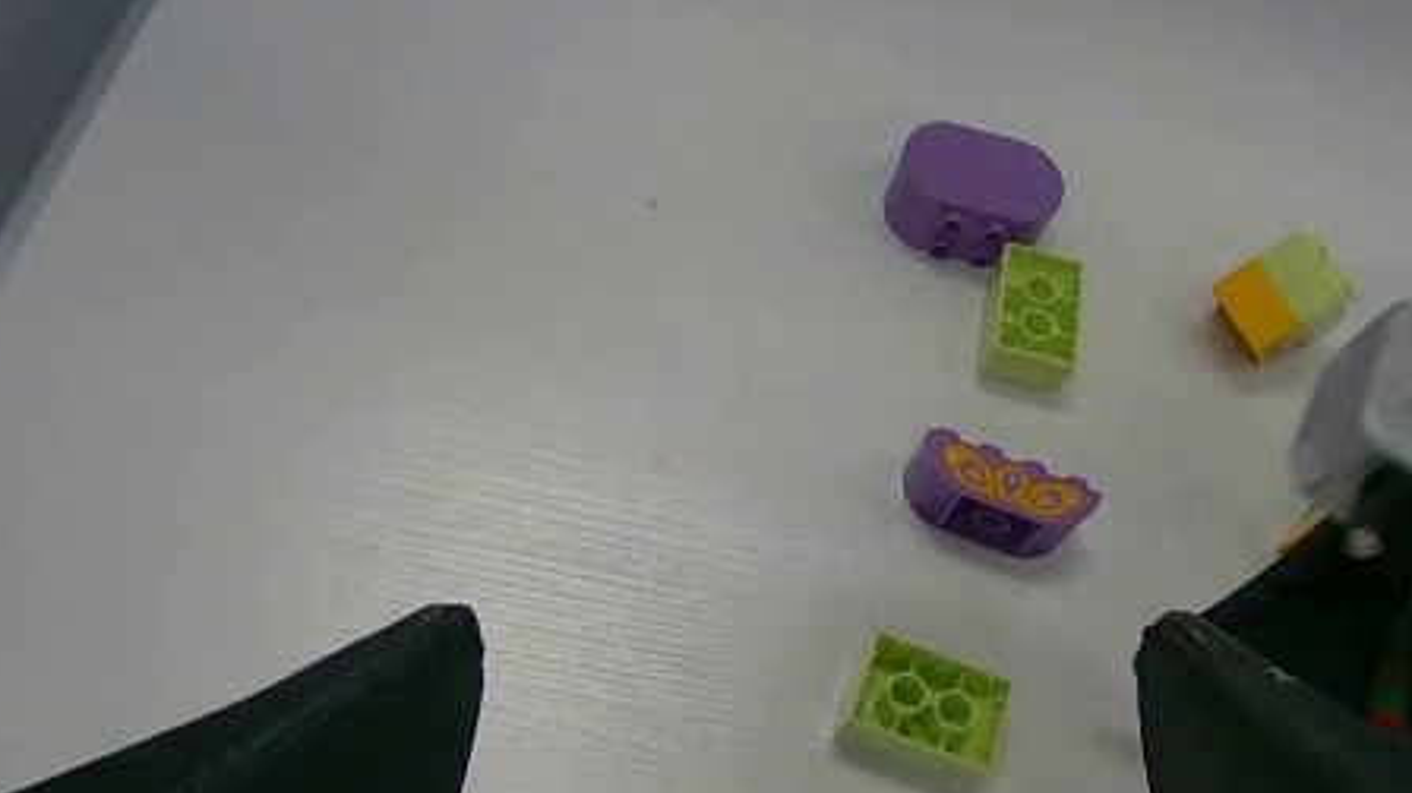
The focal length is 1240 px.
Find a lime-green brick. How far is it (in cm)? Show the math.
Position in the image: (1031, 330)
Edge pixels: (1022, 383), (1045, 249)
Span in pixels = √((1045 − 1022)² + (383 − 249)²) = 136 px
Real span ≈ 5.3 cm
Depth = focal length × real span ÷ span in pixels = 1240 × 5.3 ÷ 136 = 48.3 cm
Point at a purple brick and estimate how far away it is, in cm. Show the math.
Position in the image: (974, 191)
Edge pixels: (896, 172), (1046, 222)
Span in pixels = √((1046 − 896)² + (222 − 172)²) = 158 px
Real span ≈ 5.8 cm
Depth = focal length × real span ÷ span in pixels = 1240 × 5.8 ÷ 158 = 45.5 cm
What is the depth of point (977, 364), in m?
0.459
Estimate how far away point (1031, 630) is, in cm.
42.3
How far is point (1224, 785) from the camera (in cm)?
11.4
